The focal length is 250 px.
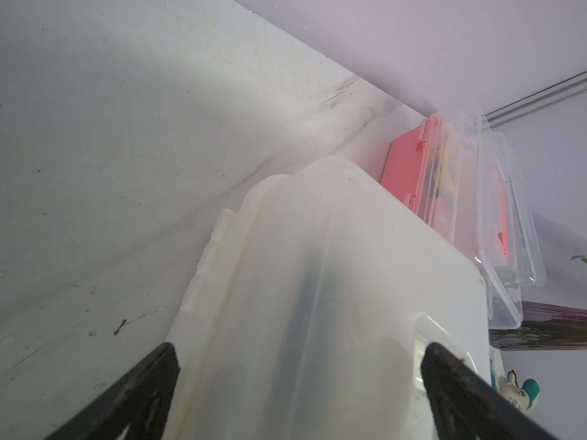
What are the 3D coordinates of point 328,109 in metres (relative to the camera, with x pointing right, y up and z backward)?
(0.047, 0.136, -0.320)

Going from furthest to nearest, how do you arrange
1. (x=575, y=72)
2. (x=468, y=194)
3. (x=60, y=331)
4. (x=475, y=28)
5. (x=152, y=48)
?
(x=575, y=72) > (x=475, y=28) > (x=468, y=194) > (x=152, y=48) > (x=60, y=331)

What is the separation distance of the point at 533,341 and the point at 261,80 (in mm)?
675

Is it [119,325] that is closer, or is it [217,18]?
[119,325]

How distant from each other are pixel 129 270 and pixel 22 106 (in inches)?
3.97

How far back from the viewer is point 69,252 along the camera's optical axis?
5.59 inches

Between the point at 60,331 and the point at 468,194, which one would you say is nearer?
the point at 60,331

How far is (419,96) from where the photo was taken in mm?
499

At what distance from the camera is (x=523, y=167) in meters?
0.592

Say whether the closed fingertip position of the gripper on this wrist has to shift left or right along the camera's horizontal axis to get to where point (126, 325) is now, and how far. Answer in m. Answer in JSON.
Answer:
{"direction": "left", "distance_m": 0.103}

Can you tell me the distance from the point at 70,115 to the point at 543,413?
98.6 centimetres

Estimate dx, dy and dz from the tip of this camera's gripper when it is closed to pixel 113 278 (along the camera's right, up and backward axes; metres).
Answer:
(-0.111, 0.017, -0.056)

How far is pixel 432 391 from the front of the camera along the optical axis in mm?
87

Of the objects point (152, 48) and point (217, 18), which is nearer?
point (152, 48)

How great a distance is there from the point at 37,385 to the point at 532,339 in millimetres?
720

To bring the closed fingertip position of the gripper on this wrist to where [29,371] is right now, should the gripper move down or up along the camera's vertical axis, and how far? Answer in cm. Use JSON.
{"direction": "down", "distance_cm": 1.9}

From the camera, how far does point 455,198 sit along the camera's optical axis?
266 mm

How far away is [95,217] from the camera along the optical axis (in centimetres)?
15.2

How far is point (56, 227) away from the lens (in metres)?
0.141

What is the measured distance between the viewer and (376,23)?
322 millimetres

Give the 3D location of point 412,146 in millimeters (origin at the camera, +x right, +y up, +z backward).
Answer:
(178, 102, -357)

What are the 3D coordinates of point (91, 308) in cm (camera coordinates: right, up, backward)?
(-11.2, -4.6, -14.3)

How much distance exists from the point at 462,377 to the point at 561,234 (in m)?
0.740

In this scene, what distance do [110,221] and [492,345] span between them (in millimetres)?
720

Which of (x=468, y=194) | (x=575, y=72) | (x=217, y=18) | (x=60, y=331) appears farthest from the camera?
(x=575, y=72)

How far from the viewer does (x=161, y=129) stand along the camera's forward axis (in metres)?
0.185

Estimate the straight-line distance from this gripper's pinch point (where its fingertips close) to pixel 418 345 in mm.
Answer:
101
